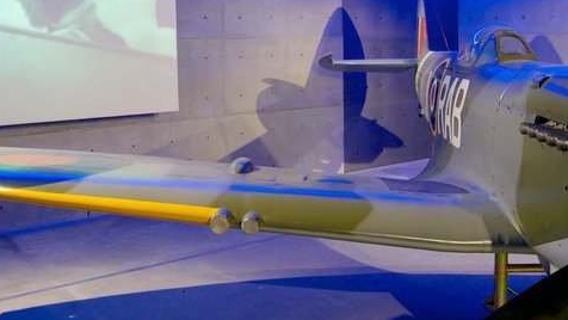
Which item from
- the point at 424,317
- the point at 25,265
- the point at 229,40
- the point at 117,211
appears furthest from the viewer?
the point at 229,40

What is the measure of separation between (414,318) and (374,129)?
5241 millimetres

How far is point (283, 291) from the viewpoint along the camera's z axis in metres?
5.54

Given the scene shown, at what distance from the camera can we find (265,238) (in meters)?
6.96

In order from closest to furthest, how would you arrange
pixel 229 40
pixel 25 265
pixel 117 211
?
1. pixel 117 211
2. pixel 25 265
3. pixel 229 40

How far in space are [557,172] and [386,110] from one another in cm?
660

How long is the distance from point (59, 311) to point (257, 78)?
13.7ft

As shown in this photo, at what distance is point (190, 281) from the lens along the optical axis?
5868 mm

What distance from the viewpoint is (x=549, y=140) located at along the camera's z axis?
133 inches

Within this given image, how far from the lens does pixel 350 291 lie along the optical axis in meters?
5.49

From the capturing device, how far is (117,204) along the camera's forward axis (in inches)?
148

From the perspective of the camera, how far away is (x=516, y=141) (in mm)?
3916

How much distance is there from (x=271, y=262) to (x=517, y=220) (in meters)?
2.79

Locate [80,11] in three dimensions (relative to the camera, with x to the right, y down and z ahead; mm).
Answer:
(-1873, -1391, 7501)

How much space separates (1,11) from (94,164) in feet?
11.1

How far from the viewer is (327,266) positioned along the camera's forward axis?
6.11 meters

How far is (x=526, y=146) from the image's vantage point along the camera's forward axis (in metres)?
3.78

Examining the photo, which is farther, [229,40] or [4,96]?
[229,40]

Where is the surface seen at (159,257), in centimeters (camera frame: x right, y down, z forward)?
(-100, 79, 649)

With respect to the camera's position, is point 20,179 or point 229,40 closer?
point 20,179

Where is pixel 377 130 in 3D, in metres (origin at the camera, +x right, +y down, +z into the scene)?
(1.23, -0.38, 9.98)

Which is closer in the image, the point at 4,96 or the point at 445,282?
the point at 445,282

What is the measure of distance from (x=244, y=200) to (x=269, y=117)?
5232mm
